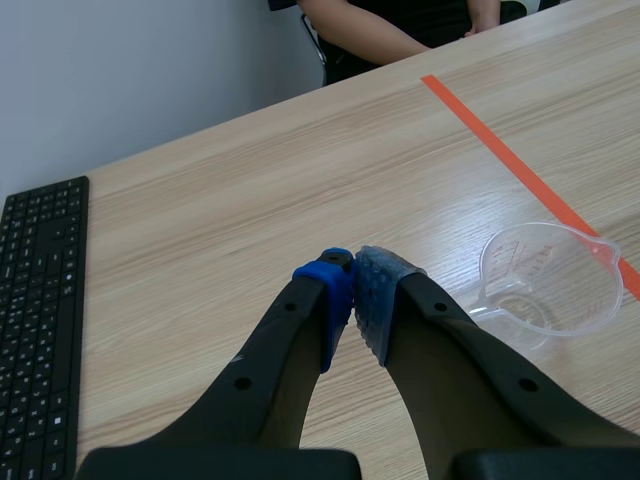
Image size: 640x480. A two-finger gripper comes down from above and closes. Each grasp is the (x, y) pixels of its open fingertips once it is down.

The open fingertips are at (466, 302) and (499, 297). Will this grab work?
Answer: Yes

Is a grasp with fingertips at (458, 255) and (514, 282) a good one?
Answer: Yes

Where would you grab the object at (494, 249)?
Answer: [[555, 320], [612, 342]]

